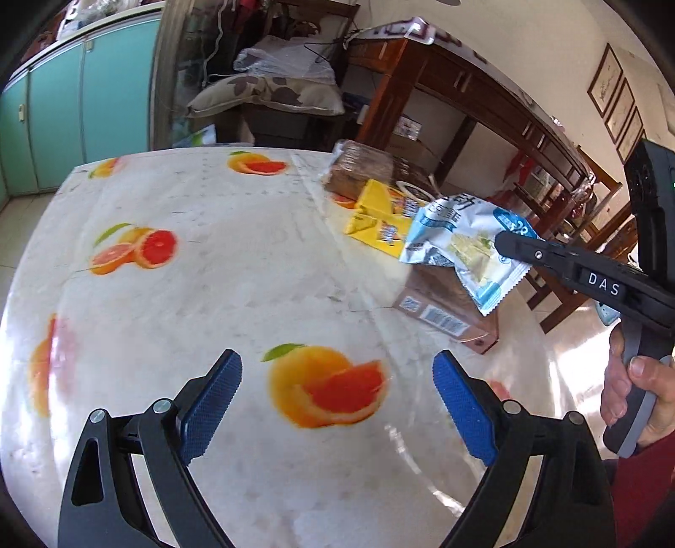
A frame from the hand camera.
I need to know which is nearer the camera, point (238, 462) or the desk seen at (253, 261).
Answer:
Point (238, 462).
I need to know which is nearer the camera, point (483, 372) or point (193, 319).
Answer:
Point (193, 319).
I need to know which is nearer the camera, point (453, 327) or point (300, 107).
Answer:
Point (453, 327).
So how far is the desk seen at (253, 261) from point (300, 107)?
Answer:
71 centimetres.
